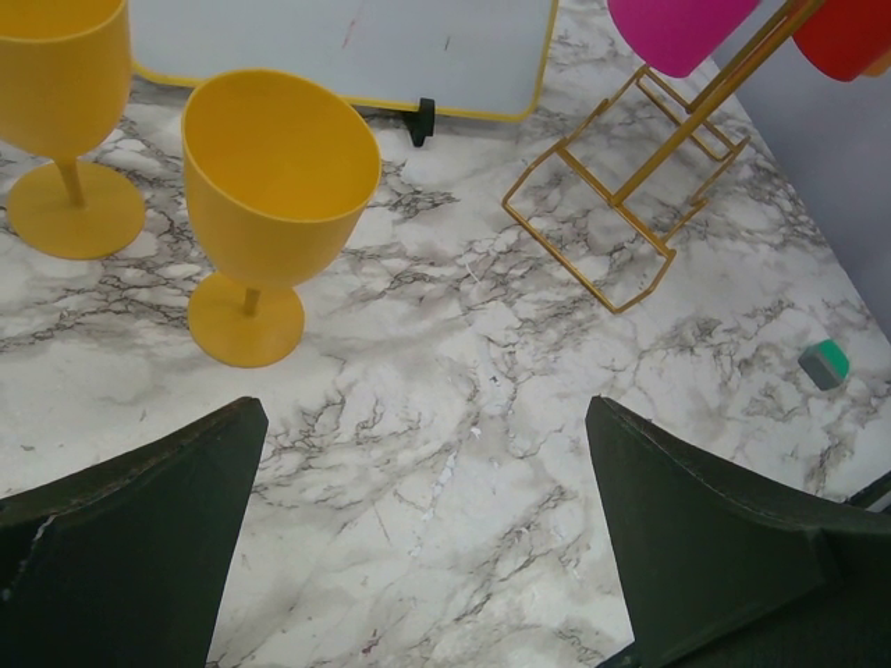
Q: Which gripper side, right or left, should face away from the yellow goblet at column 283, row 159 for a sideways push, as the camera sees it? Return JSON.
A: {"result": "right"}
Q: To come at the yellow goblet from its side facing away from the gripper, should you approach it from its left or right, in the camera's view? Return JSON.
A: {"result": "left"}
